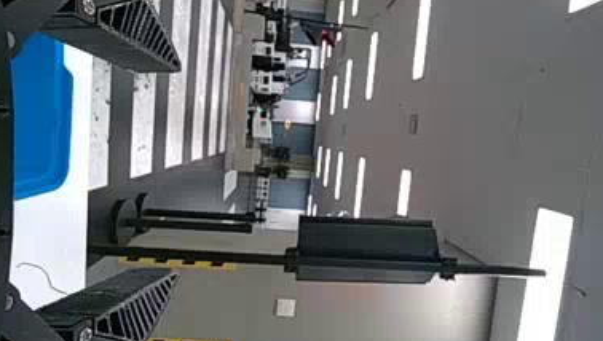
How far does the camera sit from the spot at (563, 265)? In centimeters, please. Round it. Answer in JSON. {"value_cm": 193}
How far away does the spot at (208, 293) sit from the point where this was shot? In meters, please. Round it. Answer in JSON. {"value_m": 2.31}
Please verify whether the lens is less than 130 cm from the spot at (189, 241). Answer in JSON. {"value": false}
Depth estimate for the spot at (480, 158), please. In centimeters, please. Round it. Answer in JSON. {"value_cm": 280}
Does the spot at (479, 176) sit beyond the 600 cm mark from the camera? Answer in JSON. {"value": false}
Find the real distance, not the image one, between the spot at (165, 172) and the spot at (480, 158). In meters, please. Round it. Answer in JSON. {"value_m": 2.67}
